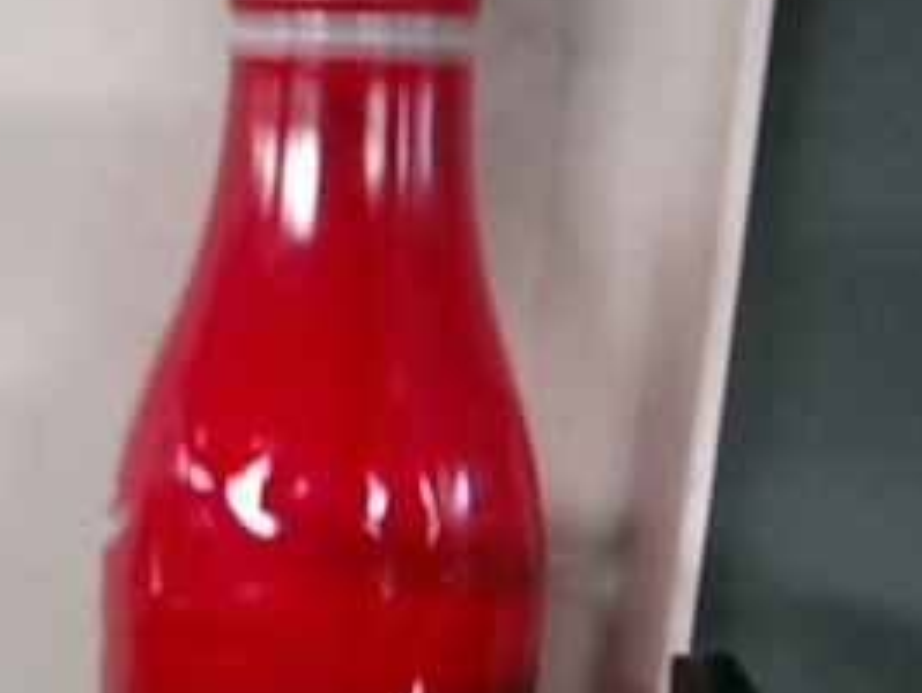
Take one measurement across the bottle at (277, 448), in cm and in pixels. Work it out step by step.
Actual span ≈ 4.9 cm
Endpoints: (126, 448), (528, 448)
Apparent span = 528 - 126 = 402 px
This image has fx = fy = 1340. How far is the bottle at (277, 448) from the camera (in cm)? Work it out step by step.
Distance = focal length · actual span / apparent span = 1340 · 4.9 / 402 = 16.3 cm
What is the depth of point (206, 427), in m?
0.156
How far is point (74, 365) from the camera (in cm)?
19.8
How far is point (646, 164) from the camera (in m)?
0.182
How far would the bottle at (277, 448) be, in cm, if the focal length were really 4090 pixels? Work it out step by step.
Distance = focal length · actual span / apparent span = 4090 · 4.9 / 402 = 49.9 cm
